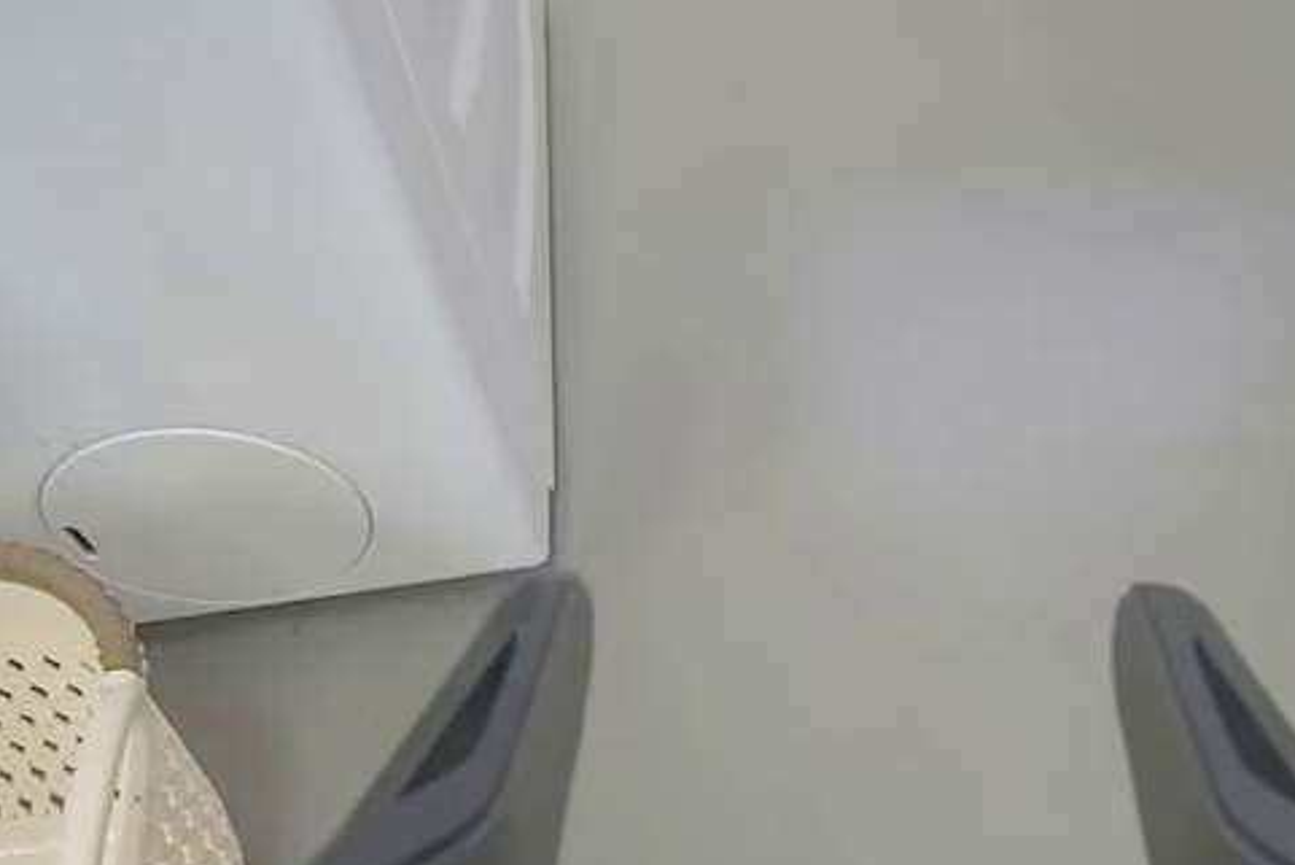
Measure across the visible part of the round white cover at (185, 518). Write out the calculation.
True span: about 10.0 cm
Edges: (44, 518), (370, 518)
Span in the image = 370 - 44 = 326 px
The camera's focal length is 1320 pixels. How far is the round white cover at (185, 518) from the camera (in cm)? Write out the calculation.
Distance = focal length * true span / span in the image = 1320 * 10.0 / 326 = 40.5 cm
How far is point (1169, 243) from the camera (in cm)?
56.7
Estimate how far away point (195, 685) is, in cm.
46.7
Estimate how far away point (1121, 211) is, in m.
0.582
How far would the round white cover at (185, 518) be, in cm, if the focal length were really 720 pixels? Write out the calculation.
Distance = focal length * true span / span in the image = 720 * 10.0 / 326 = 22.1 cm
